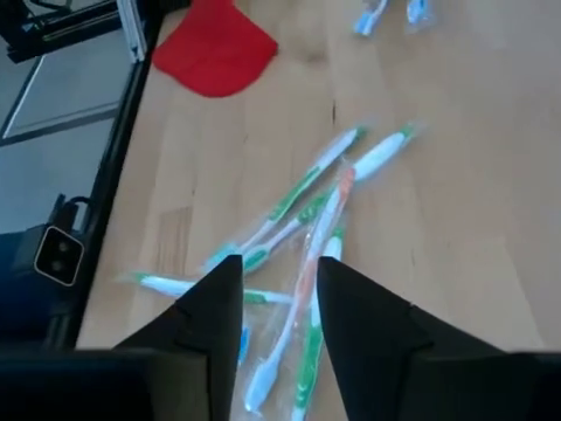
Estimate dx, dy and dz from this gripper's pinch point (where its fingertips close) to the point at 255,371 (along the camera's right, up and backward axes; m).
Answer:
(-0.018, -0.090, -0.144)

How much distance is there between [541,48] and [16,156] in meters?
2.16

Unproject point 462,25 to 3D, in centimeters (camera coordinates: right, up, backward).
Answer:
(17.7, 18.1, -38.4)

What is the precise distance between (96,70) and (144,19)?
1.78 meters

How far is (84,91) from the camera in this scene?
6.435 ft

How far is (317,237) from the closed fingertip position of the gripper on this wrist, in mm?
169

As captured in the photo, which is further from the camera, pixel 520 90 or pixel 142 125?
pixel 142 125

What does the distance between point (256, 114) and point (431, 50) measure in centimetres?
17.9

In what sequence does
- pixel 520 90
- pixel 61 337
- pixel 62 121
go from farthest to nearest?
pixel 62 121 → pixel 520 90 → pixel 61 337

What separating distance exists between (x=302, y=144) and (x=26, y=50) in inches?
20.69

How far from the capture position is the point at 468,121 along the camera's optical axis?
1.058ft

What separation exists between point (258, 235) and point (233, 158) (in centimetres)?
9.6

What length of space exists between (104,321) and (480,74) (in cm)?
38.6

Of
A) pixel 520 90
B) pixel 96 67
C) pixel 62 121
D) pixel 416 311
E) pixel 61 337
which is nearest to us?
pixel 416 311

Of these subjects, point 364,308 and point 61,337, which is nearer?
point 364,308

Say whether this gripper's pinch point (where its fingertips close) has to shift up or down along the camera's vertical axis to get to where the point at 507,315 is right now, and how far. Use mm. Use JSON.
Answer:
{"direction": "down", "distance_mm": 45}

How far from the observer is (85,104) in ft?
6.22

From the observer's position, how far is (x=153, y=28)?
1.781 ft

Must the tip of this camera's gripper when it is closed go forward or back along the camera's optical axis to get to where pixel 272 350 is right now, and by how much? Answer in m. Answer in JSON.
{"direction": "forward", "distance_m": 0.143}

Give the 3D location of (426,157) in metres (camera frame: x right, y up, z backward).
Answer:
(0.115, 0.043, -0.313)

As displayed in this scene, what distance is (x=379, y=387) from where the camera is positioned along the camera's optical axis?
0.07 meters

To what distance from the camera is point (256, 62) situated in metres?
0.43

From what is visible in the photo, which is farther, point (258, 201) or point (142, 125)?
point (142, 125)

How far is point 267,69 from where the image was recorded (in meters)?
0.42

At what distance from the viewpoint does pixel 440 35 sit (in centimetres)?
38.4

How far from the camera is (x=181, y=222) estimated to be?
1.111 ft

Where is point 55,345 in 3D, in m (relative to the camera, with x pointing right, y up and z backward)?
(-0.186, -0.112, -0.297)
